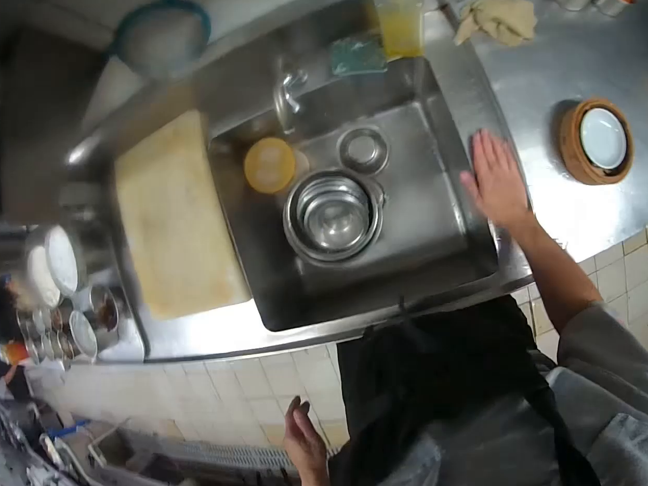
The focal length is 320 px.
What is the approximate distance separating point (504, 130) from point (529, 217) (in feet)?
0.57

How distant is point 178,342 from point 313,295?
0.41 meters

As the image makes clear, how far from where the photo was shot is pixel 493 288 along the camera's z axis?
52.8cm

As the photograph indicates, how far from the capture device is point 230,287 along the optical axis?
2.199 ft

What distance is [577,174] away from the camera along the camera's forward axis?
0.45 meters

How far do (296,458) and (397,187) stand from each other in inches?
28.12

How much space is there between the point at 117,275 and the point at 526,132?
107.7cm

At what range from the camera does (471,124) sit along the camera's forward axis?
20.36 inches

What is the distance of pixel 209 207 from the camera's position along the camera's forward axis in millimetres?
658

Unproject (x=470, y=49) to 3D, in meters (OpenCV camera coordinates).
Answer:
(0.284, -0.371, 0.490)

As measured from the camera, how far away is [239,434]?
204.8 cm

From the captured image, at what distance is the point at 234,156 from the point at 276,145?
12.7 cm

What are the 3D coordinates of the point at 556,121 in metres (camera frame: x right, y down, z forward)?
(0.442, -0.222, 0.457)

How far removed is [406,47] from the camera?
1.671 feet

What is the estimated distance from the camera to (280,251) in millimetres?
912

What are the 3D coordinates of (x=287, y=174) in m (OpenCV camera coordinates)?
(-0.092, -0.167, 0.774)

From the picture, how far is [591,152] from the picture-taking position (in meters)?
0.41
